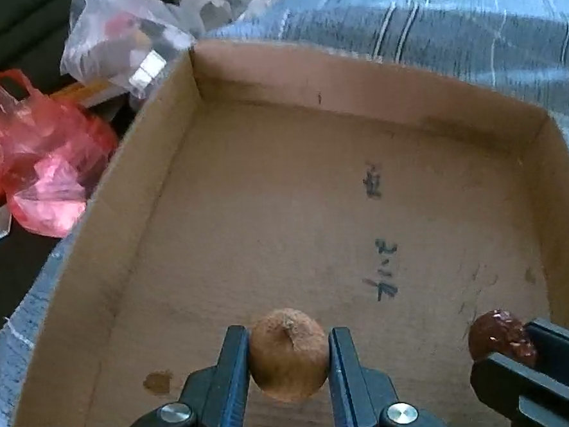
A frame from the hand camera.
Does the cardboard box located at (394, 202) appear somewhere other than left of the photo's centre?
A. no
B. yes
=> B. yes
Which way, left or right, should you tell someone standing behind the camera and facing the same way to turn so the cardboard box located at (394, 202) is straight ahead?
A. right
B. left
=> A. right
